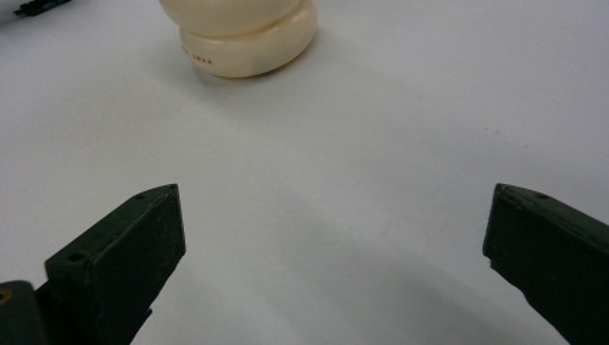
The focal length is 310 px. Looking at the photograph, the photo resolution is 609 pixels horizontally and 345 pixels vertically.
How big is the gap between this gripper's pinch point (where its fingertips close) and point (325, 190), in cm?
4.4

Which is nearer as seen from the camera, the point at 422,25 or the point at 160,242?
the point at 160,242

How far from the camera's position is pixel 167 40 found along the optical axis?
0.900 ft

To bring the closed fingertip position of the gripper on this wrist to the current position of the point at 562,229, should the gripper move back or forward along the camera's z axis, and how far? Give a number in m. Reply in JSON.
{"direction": "back", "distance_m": 0.048}

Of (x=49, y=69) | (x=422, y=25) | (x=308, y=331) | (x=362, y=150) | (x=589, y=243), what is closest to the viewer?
(x=589, y=243)

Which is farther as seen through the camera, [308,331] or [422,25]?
[422,25]

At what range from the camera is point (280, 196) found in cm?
15.8

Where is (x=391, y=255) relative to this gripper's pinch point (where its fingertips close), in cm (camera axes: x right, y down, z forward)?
(2.8, 2.8, 1.9)

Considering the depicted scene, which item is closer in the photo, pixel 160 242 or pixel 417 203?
pixel 160 242

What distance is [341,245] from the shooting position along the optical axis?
5.43 inches

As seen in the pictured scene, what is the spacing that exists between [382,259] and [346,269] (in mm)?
16

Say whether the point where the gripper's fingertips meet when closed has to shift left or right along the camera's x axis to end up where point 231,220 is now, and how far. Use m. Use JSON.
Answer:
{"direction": "left", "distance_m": 0.044}

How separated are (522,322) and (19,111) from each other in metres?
0.34

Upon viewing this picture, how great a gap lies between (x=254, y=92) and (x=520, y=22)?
7.45 inches

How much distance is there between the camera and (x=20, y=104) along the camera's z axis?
0.818 ft

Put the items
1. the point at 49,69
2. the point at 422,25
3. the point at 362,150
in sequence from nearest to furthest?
1. the point at 362,150
2. the point at 422,25
3. the point at 49,69

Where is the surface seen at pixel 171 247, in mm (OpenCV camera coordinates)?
(-36, 20, 84)

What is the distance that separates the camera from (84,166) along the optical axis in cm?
19.4

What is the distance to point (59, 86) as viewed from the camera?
25.6cm

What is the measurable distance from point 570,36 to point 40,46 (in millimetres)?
446

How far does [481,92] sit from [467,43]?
0.164 ft

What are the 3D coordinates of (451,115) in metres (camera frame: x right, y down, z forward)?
(0.082, -0.031, 0.173)

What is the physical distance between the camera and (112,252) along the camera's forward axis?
0.06m

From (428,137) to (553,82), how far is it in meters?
0.08

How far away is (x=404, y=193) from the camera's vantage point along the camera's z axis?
0.487ft

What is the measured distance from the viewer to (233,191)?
0.16 meters

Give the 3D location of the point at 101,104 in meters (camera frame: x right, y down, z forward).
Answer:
(-0.151, -0.051, 0.232)
